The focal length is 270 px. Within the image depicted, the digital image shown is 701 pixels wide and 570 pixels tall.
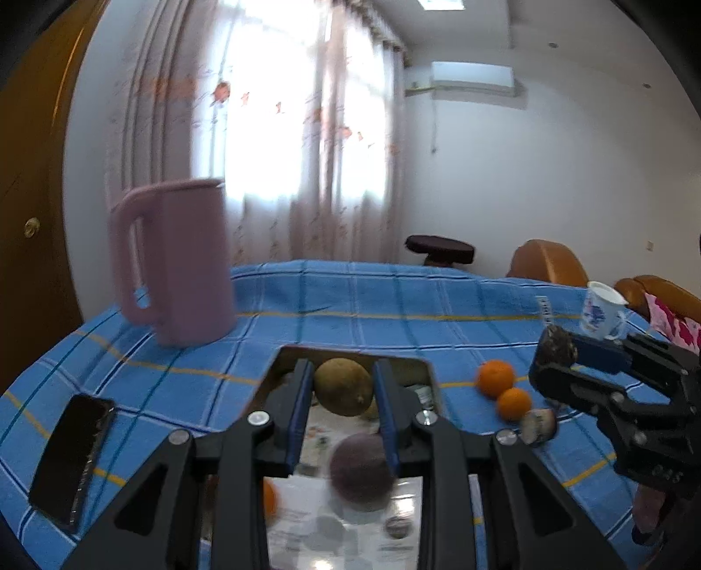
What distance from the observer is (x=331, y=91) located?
121.2 cm

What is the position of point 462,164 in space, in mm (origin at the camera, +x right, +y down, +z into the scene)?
(1138, -1282, 2120)

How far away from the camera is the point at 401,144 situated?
214.2 cm

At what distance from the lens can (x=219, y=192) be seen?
0.982 feet

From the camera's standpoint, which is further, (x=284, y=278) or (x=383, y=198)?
(x=383, y=198)

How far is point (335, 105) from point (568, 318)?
1572 millimetres

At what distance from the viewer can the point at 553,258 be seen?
3.735 feet

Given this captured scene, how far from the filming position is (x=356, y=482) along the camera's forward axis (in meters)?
0.134

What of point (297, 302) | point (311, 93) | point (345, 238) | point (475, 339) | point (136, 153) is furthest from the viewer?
point (345, 238)

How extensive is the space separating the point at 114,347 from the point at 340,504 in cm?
32.9

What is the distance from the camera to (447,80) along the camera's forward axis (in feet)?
5.711

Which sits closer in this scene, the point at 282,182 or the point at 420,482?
the point at 420,482

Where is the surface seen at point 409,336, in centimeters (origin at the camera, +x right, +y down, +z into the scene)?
(9.5, 5.1, 36.9)

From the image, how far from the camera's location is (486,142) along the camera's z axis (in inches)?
75.46

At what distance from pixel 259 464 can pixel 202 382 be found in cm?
22.8

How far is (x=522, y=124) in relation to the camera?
165.9 centimetres

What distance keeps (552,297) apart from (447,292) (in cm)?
25.8

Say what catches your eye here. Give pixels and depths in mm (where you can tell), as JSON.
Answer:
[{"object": "blue checked cloth", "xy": [351, 307], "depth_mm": 418}, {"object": "brown-green fruit", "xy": [343, 387], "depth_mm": 111}, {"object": "pink jug", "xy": [175, 263], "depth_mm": 275}, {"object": "white mug", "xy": [603, 312]}, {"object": "cut purple fruit", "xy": [539, 428], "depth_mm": 171}, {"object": "purple round fruit", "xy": [362, 478], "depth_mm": 134}]
